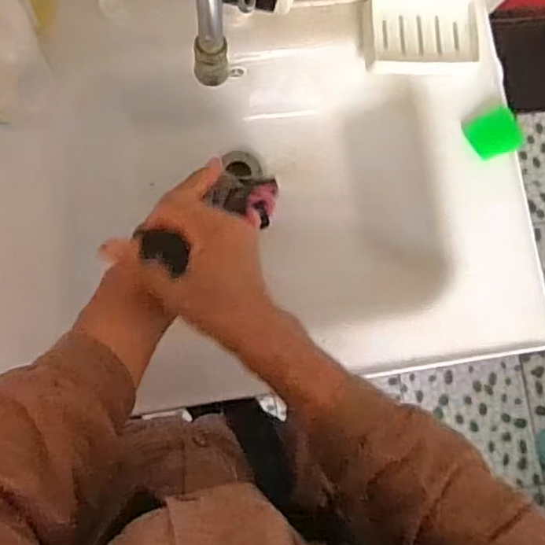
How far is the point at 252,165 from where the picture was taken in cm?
78.3

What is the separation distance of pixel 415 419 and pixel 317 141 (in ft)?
1.45

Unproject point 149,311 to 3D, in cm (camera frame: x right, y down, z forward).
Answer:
(-9.3, 2.6, 46.7)

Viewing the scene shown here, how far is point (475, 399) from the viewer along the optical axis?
60.10 inches

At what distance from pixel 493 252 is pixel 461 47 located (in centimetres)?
23.3

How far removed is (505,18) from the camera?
5.275ft

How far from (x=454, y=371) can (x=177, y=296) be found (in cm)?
121.0

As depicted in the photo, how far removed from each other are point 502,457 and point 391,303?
3.101 feet

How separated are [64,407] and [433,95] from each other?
1.679 ft

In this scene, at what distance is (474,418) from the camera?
152.3 cm

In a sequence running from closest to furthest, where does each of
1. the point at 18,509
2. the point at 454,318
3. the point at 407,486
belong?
the point at 18,509 → the point at 407,486 → the point at 454,318

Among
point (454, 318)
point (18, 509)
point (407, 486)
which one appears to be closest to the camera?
point (18, 509)

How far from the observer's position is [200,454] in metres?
0.49

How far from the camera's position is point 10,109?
559mm

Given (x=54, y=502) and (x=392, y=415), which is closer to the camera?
(x=54, y=502)

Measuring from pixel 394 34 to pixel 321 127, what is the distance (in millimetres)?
150

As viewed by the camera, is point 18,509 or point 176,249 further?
point 176,249

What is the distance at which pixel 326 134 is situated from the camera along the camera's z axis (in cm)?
78.1

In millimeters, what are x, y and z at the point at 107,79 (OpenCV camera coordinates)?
(-184, -216, 661)

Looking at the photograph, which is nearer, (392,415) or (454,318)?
(392,415)

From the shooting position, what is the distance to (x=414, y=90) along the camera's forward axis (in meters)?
0.70

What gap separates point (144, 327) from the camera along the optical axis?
463mm

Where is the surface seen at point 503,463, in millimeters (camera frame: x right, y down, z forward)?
(530, 428, 1530)
